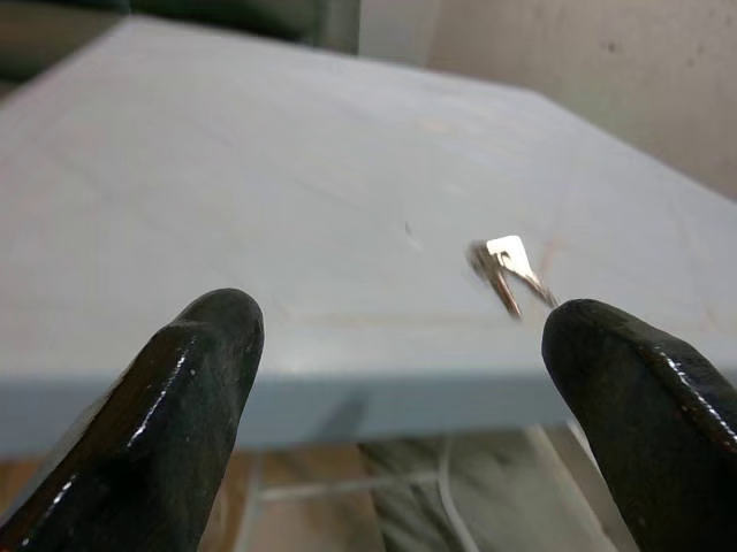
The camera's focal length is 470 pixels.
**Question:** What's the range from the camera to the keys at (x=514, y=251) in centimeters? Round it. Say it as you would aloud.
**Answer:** Thirty centimetres

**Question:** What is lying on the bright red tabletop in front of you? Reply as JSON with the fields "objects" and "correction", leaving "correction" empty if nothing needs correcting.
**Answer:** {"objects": "a couple of metal keys", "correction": "The tabletop is pale grey or white, not bright red."}

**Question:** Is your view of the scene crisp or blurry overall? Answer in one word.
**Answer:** Blurry

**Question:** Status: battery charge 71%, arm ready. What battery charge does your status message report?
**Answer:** 71%

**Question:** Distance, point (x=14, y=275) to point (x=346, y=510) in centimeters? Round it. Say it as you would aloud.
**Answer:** Eighty-two centimetres

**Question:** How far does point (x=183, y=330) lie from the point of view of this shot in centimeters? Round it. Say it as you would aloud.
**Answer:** Eight centimetres

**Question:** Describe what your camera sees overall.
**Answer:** Two dark, glossy gripper fingers reach in from the lower corners towards a pale tabletop. A couple of metal keys lie on the table, near the tip of the right finger. A plain wall is behind the table, and part of the floor shows below its front edge.

